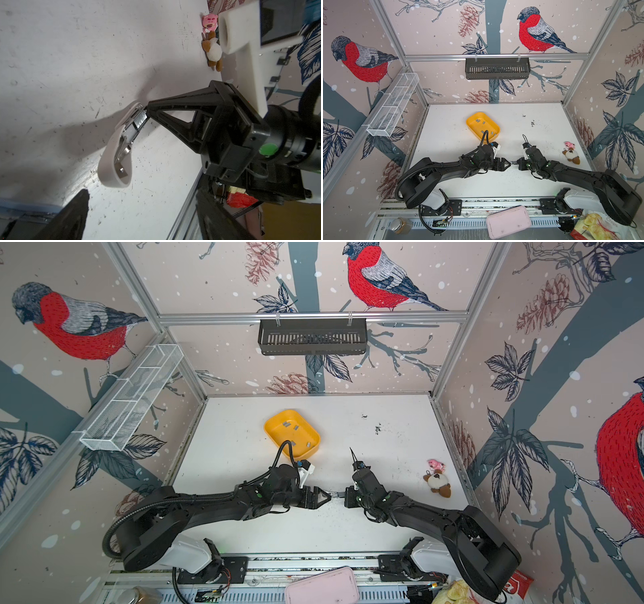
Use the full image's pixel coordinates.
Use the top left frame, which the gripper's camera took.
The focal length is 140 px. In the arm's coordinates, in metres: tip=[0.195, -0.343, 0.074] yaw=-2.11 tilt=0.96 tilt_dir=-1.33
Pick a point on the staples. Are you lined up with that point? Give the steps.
Staples: pixel (140, 121)
Going straight down, the gripper lands at: (96, 178)
Offset right in the image ≈ 0.047 m
Offset up in the image ≈ 0.056 m
Image right, in the arm's axes = (cos(yaw), sin(yaw)) = (cos(-2.11), sin(-2.11)) = (-0.513, -0.858)
Image up, in the arm's axes = (-sin(yaw), cos(yaw)) = (0.858, -0.513)
Move = offset right × image right + offset up × image up = 0.047 × (-0.513, -0.858) + 0.056 × (0.858, -0.513) = (0.024, -0.069) m
Goal = tip + move = (0.195, -0.343) + (0.024, -0.069) = (0.219, -0.412) m
Distance to move = √(0.024² + (-0.069)²) = 0.073 m
Lined up (within 0.02 m)? 0.073 ≥ 0.02, so no
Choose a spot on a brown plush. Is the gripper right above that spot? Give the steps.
Brown plush: pixel (213, 52)
Going straight down, the gripper lands at: (96, 178)
Offset right in the image ≈ 0.317 m
Offset up in the image ≈ 0.259 m
Image right, in the arm's axes = (cos(yaw), sin(yaw)) = (cos(-2.11), sin(-2.11)) = (-0.513, -0.858)
Image up, in the arm's axes = (-sin(yaw), cos(yaw)) = (0.858, -0.513)
Move = offset right × image right + offset up × image up = 0.317 × (-0.513, -0.858) + 0.259 × (0.858, -0.513) = (0.060, -0.405) m
Goal = tip + move = (0.195, -0.343) + (0.060, -0.405) = (0.255, -0.748) m
Distance to move = √(0.060² + (-0.405)²) = 0.409 m
Lined up (within 0.02 m)? 0.409 ≥ 0.02, so no
